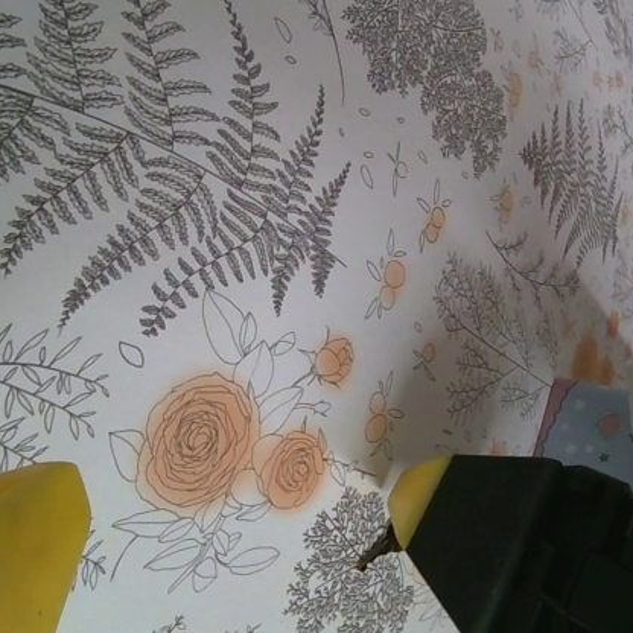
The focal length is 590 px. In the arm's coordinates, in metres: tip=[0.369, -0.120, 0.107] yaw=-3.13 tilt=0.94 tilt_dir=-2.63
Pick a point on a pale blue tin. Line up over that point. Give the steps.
Pale blue tin: at (582, 435)
Spot straight below the gripper: (107, 394)
Offset right in the picture ≈ 0.254 m
Offset up in the picture ≈ -0.075 m
Picture right, in the arm's axes = (cos(yaw), sin(yaw)) = (cos(-3.13), sin(-3.13)) = (-1.000, -0.012)
Picture up, in the arm's axes = (-sin(yaw), cos(yaw)) = (0.012, -1.000)
Move = offset right × picture right + offset up × picture up = 0.254 × (-1.000, -0.012) + (-0.075) × (0.012, -1.000) = (-0.255, 0.072) m
Target = tip + move = (0.369, -0.120) + (-0.255, 0.072) = (0.114, -0.048) m
Length of the move = √((-0.255)² + 0.072²) = 0.265 m
Lined up already (within 0.02 m)? 0.265 ≥ 0.02, so no
